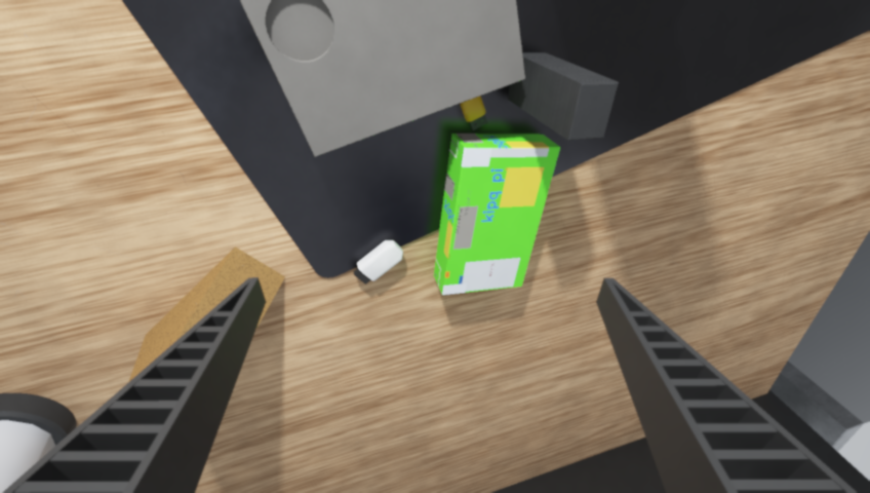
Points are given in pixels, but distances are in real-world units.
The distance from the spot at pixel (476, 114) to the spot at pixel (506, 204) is 82 mm.
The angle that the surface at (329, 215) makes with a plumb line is 90 degrees.
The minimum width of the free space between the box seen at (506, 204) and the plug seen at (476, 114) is 5 mm.
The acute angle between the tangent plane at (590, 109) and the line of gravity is 90 degrees.
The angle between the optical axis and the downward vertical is 38 degrees.
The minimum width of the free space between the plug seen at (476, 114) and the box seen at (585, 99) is 22 mm.
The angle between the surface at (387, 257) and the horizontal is 2 degrees.
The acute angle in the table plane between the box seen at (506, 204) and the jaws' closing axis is 84 degrees.
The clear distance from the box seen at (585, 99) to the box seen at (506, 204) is 29 mm.
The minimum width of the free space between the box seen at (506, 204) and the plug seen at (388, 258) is 37 mm.
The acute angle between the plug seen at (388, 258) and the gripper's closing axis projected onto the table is 36 degrees.
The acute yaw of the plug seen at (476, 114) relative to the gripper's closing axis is 67 degrees.
